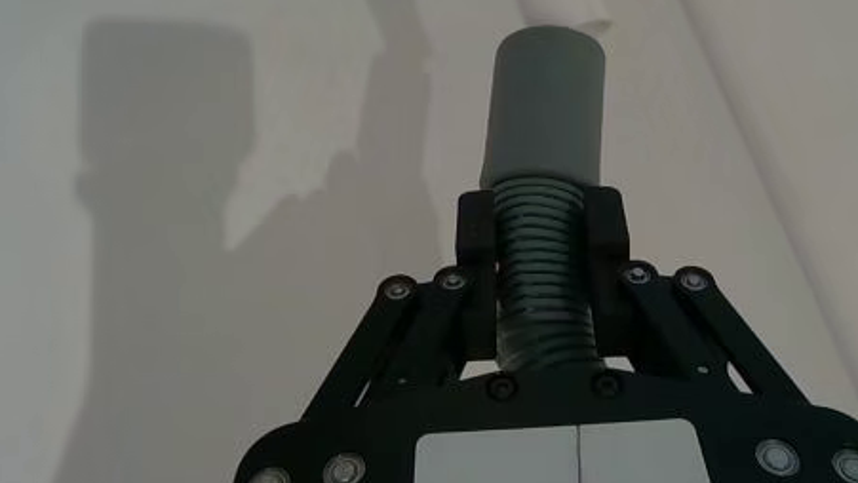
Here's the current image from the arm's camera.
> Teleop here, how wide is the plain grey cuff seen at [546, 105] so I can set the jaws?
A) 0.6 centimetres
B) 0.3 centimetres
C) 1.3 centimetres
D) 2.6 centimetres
D)
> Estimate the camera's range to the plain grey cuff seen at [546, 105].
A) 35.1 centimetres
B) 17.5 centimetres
B)
